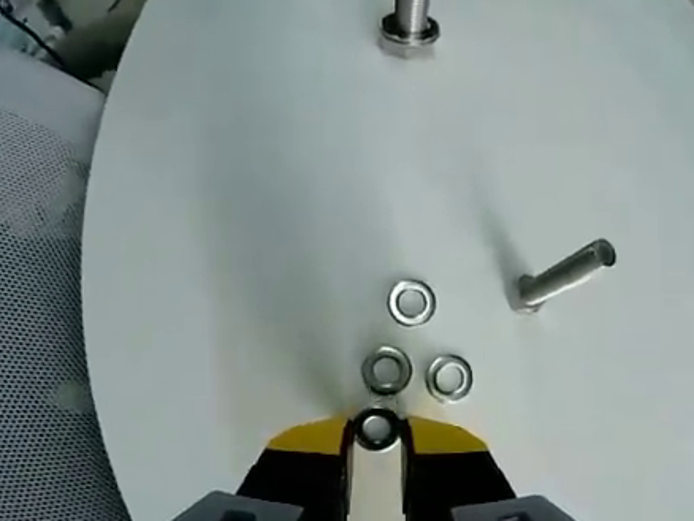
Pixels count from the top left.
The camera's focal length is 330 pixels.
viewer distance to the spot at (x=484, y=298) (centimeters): 13.3
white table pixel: (x=235, y=211)
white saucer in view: False
